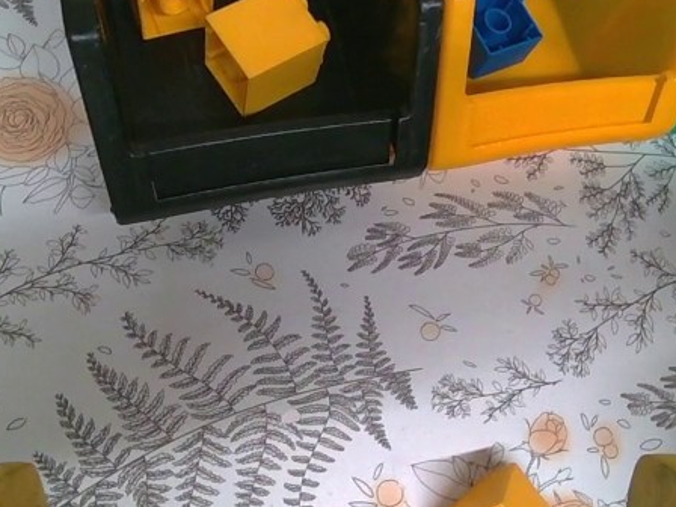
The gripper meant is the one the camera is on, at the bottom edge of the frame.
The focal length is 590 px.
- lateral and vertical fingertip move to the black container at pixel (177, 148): 0.052 meters to the left, 0.022 meters up
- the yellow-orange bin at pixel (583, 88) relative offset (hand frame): 0.102 meters to the right, 0.035 meters up, 0.176 meters forward
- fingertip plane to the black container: 0.128 meters
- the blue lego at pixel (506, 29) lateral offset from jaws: 0.079 meters to the right
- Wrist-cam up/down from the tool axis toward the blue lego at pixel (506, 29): Up
